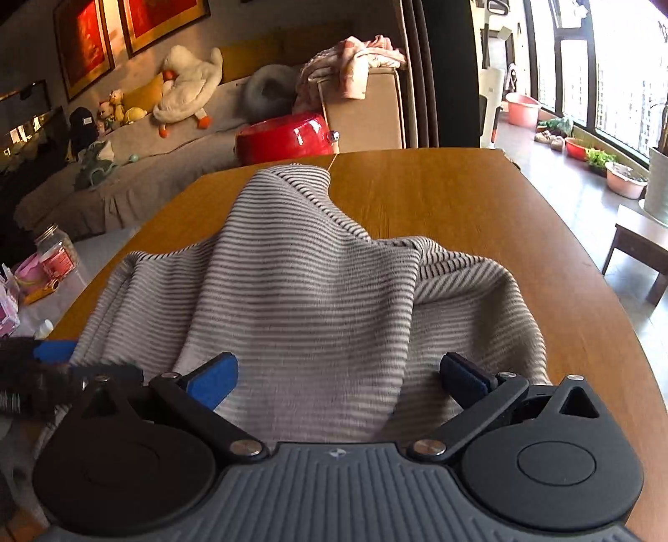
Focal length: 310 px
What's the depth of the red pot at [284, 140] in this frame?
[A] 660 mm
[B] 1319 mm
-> [A]
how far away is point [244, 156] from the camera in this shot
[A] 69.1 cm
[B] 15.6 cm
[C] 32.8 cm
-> [A]
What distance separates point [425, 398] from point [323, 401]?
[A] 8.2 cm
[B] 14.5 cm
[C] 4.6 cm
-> [C]
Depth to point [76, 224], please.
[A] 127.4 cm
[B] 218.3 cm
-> [A]
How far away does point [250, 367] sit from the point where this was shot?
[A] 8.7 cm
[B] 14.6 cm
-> [B]
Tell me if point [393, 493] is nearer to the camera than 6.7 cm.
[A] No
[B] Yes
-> [B]
